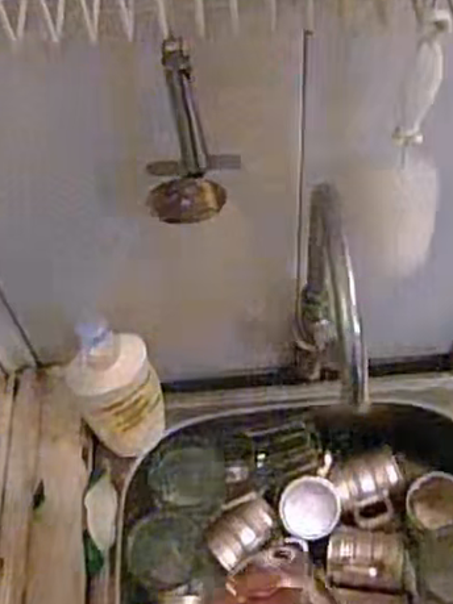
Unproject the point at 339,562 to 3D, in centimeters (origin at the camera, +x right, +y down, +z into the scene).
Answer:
(12.8, 29.5, 92.7)

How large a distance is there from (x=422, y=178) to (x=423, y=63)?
4.77 inches

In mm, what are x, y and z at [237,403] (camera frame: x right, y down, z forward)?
(13, 115, 927)

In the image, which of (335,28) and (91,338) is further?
(91,338)

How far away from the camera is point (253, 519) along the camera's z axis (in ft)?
3.11

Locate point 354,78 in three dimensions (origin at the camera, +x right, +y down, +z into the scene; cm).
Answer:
(9.9, -17.3, 61.6)

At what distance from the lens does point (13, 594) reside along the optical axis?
2.564 feet

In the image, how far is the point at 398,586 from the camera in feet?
3.02

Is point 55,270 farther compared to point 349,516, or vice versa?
point 349,516

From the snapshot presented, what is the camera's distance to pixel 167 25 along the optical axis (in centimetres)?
61.4

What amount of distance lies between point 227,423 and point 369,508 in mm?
193

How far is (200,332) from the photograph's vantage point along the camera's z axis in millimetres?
847

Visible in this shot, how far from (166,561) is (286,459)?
0.575 feet

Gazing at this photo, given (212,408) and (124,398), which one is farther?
(212,408)

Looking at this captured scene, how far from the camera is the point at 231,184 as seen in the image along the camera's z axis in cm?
77.4

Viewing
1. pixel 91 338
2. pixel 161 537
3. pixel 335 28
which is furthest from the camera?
pixel 161 537

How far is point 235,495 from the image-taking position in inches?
38.37

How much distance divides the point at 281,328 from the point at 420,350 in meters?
0.20

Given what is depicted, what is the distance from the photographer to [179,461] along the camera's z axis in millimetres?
944

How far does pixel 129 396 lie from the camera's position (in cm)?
82.6

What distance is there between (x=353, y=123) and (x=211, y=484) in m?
0.51

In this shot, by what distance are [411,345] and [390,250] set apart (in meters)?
0.32

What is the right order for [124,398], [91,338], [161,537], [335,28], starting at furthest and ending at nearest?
[161,537] → [124,398] → [91,338] → [335,28]
